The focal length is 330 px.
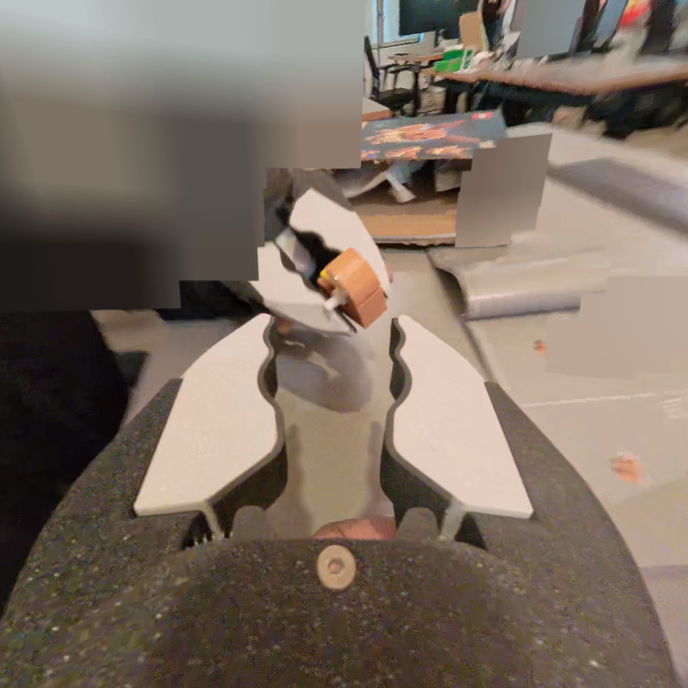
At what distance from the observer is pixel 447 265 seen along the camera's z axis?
0.33 m

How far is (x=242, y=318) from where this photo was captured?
1.127 feet

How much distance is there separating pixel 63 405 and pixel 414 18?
21.990ft

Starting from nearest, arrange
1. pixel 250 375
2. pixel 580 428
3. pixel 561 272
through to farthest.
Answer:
pixel 250 375, pixel 580 428, pixel 561 272

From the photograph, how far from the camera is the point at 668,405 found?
216mm

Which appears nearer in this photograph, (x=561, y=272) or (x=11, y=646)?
(x=11, y=646)

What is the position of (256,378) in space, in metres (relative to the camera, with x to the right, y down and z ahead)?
(-0.025, 0.010, 0.091)

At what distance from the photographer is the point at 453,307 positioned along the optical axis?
12.42 inches

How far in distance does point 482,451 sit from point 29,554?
253mm

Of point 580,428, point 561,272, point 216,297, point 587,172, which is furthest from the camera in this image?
point 587,172

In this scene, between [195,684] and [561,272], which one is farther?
[561,272]

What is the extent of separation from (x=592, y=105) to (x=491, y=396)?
8.834 ft

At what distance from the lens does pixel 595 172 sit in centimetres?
51.4

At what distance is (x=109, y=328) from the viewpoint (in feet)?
1.17

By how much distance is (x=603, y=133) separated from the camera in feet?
7.25

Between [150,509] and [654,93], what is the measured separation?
3100 millimetres

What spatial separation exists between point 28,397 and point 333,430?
0.20 meters

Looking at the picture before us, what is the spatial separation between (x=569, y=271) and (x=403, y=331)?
0.24m

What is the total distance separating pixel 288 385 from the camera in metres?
0.27

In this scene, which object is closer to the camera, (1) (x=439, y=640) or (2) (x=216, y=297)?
(1) (x=439, y=640)

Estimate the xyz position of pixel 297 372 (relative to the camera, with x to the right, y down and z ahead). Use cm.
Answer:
(-4.0, 2.5, 27.6)

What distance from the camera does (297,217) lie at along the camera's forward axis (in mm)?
199

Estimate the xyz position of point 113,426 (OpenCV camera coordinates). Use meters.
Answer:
(-0.189, 0.067, 0.262)
